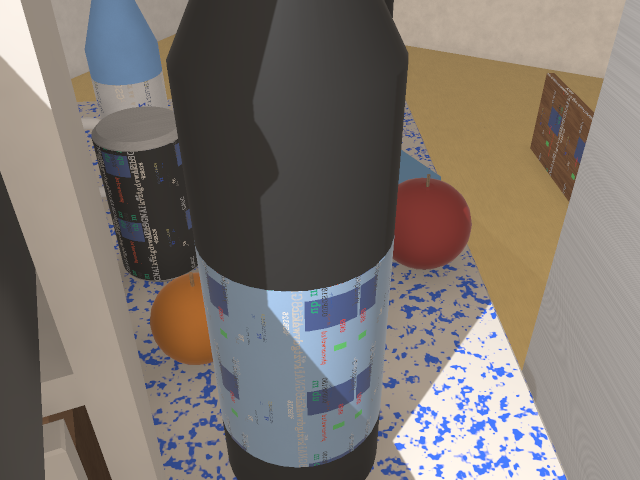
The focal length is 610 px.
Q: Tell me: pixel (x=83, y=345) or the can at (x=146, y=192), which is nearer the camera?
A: pixel (x=83, y=345)
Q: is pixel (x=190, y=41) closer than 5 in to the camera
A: no
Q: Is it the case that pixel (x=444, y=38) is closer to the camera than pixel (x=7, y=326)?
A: no
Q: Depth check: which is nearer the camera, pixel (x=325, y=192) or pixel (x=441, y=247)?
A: pixel (x=325, y=192)
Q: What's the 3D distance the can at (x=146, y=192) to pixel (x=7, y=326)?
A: 11.5 in
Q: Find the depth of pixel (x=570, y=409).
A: 36.8 in
